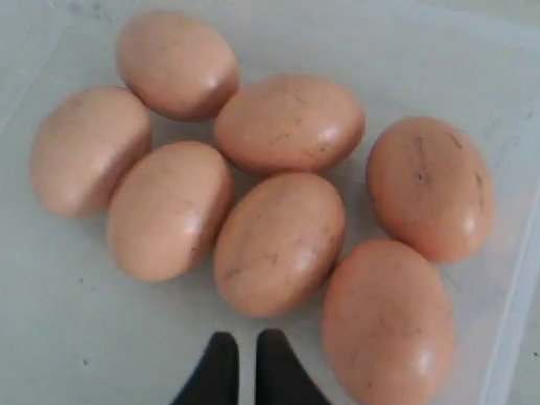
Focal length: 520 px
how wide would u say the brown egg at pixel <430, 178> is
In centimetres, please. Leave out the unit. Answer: 4.8
